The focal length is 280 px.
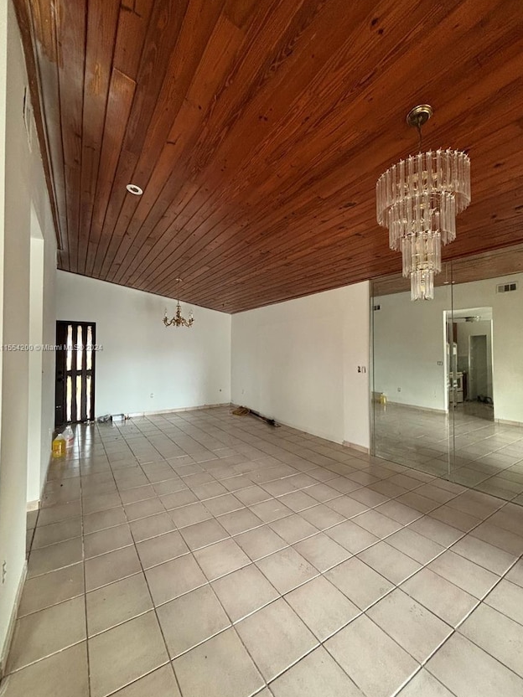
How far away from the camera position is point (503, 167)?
1804 millimetres

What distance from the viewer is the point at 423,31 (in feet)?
3.73

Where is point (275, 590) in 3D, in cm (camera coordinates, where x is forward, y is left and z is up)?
(175, -9, -152)

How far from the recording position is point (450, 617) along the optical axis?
1569 mm

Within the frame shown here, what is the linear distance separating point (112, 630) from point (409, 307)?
453cm

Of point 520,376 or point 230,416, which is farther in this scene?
point 230,416

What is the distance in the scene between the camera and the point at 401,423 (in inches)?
178

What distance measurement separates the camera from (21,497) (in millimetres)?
1747

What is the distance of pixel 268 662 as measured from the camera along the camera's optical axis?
133cm

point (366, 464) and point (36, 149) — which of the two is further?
point (366, 464)

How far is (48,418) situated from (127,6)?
12.3ft

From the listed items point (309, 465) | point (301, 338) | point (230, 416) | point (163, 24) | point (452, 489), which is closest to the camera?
point (163, 24)

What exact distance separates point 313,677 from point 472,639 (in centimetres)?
88

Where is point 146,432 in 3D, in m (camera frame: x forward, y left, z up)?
(5.31, 2.20, -1.61)

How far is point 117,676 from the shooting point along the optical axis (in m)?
1.26

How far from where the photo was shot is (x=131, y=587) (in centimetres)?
177

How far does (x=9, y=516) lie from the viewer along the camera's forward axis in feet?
4.69

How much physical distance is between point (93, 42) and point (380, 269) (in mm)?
3475

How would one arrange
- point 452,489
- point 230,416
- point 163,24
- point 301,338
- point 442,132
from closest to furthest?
point 163,24
point 442,132
point 452,489
point 301,338
point 230,416

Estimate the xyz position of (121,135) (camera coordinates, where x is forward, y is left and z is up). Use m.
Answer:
(1.87, 0.94, 1.44)

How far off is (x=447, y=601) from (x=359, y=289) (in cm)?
362

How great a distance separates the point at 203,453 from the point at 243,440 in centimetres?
89

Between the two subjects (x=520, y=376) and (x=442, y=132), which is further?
(x=520, y=376)
